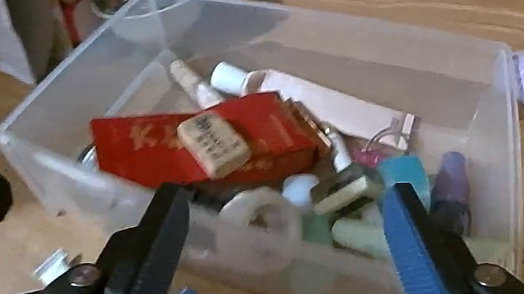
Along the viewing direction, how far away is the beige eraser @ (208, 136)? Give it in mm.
Around 226 millimetres.
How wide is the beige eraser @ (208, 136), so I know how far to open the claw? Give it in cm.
Approximately 2.7 centimetres.
